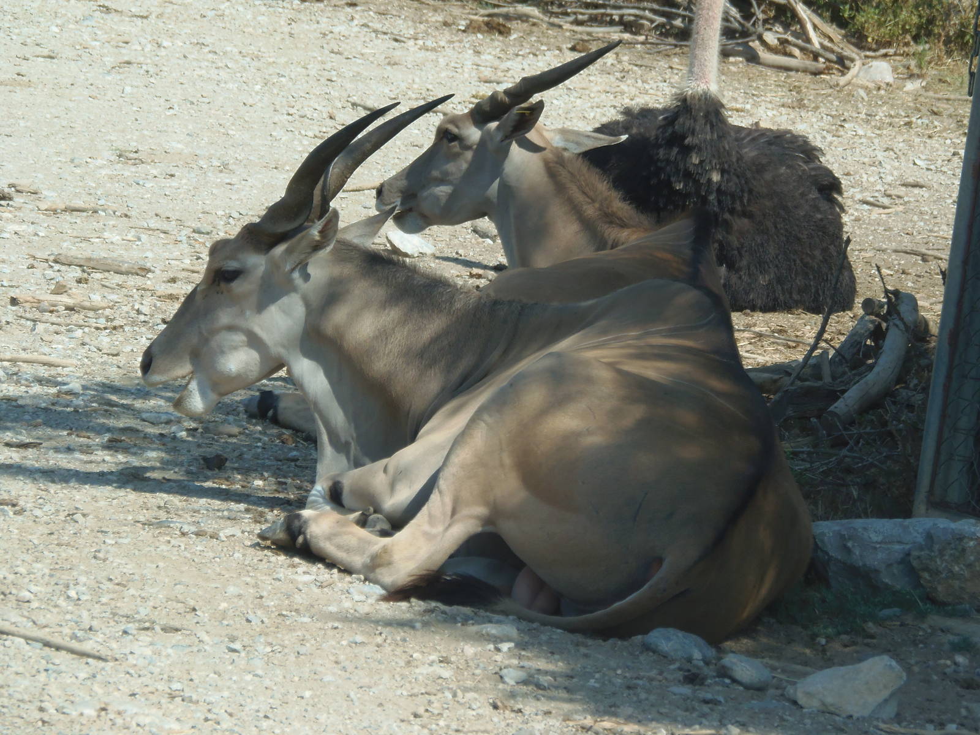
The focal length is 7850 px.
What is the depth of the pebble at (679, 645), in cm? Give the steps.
Edge pixels: (643, 637), (716, 655)
True size ≈ 15.3 cm
Size in the image = √((716 - 643)² + (655 - 637)²) = 75 px
Distance = focal length × true size / size in the image = 7850 × 15.3 / 75 = 1601.4 cm
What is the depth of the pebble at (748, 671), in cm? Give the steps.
Edge pixels: (723, 657), (769, 685)
True size ≈ 10.8 cm
Size in the image = √((769 - 723)² + (685 - 657)²) = 54 px
Distance = focal length × true size / size in the image = 7850 × 10.8 / 54 = 1570.0 cm
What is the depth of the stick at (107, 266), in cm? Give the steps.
Edge pixels: (55, 255), (151, 271)
True size ≈ 27.0 cm
Size in the image = √((151 - 55)² + (271 - 255)²) = 97 px
Distance = focal length × true size / size in the image = 7850 × 27.0 / 97 = 2185.1 cm
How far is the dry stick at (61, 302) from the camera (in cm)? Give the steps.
Edge pixels: (10, 297), (110, 306)
True size ≈ 29.3 cm
Size in the image = √((110 - 10)² + (306 - 297)²) = 100 px
Distance = focal length × true size / size in the image = 7850 × 29.3 / 100 = 2300.1 cm
